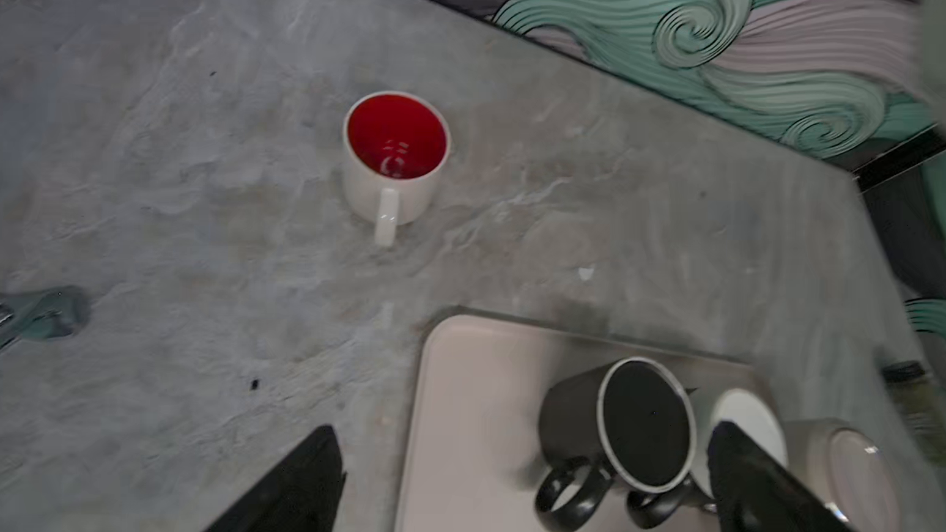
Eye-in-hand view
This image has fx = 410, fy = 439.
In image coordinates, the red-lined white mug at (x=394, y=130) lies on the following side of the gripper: left.
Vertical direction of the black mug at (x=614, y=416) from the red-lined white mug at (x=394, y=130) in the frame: down
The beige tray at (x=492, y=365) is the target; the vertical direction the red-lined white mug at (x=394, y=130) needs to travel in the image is down.
